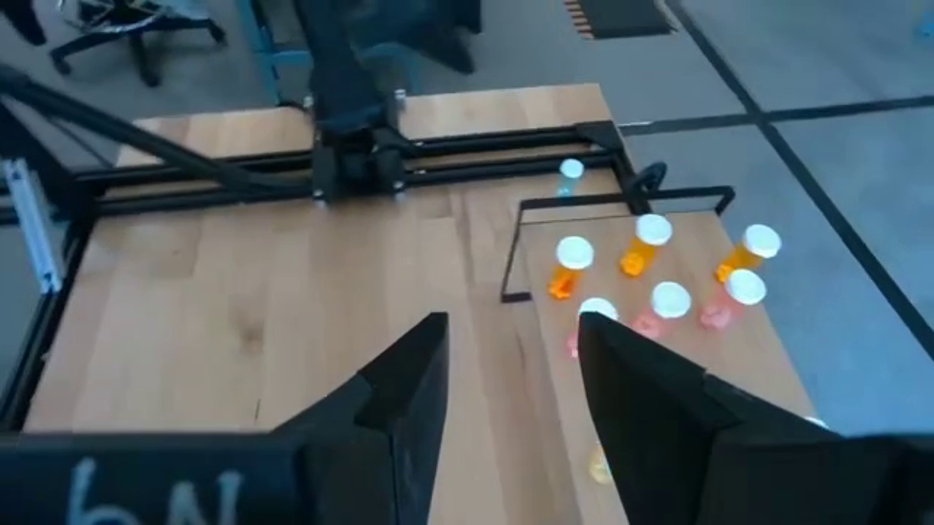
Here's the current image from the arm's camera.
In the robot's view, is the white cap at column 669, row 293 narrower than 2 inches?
Yes
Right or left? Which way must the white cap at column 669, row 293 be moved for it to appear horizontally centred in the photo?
Left
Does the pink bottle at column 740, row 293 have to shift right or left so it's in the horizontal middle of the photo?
Left
